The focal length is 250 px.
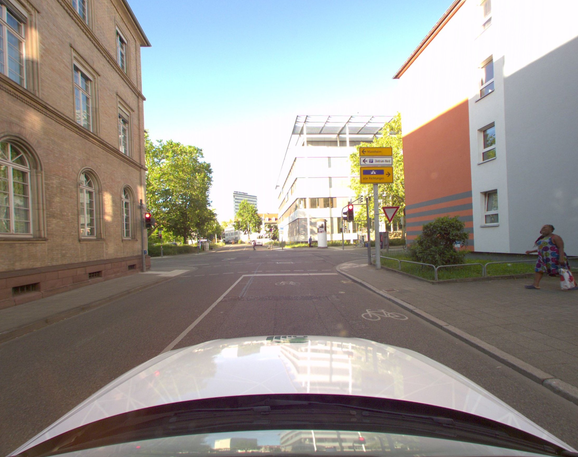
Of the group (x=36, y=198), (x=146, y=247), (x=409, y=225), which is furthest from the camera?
(x=409, y=225)

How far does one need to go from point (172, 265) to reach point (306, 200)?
107ft

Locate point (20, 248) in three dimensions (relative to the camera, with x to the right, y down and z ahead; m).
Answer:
(-7.46, 0.54, 6.89)

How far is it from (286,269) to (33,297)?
9.35 metres

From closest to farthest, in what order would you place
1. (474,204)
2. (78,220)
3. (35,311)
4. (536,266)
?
1. (35,311)
2. (536,266)
3. (78,220)
4. (474,204)

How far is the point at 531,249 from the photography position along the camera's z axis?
6.62 meters

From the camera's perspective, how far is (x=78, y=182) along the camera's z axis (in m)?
9.44

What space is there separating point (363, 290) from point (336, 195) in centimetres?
4188

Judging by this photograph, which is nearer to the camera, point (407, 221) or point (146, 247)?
point (146, 247)

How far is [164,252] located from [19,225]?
27512mm

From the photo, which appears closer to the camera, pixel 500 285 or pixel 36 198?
pixel 500 285

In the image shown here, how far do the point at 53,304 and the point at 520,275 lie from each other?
13.2 m

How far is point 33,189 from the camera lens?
7614 millimetres

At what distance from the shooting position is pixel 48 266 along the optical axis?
25.6ft

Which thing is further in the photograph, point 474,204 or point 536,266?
point 474,204

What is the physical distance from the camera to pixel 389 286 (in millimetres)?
7890

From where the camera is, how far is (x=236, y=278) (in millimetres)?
10323

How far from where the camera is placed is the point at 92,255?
9933 millimetres

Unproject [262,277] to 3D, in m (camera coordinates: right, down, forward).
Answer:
(-1.11, 2.02, 10.49)

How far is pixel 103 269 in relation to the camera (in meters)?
10.4

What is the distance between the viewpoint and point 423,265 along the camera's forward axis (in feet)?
30.0

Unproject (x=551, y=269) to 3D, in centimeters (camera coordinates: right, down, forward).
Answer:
(624, 97, 615)

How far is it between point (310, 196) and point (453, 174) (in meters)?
34.9
